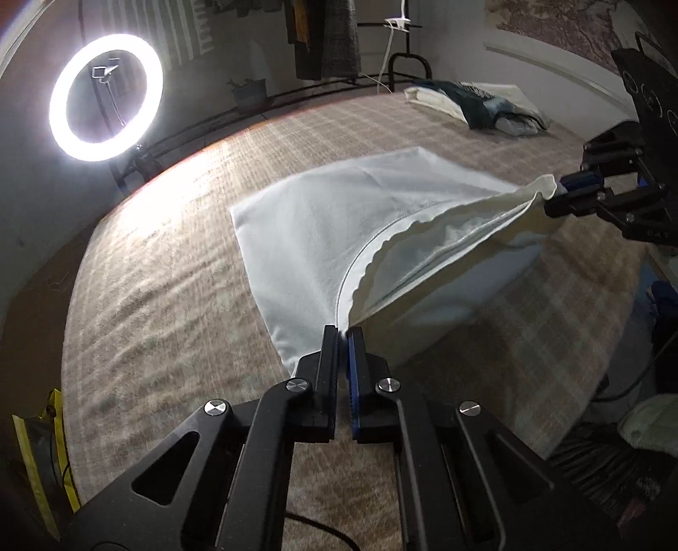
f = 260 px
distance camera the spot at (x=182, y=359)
Approximately 6.9 in.

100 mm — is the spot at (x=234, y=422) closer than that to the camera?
Yes

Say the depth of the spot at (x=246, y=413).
The camera is 2.7 in from the spot at (x=246, y=413).

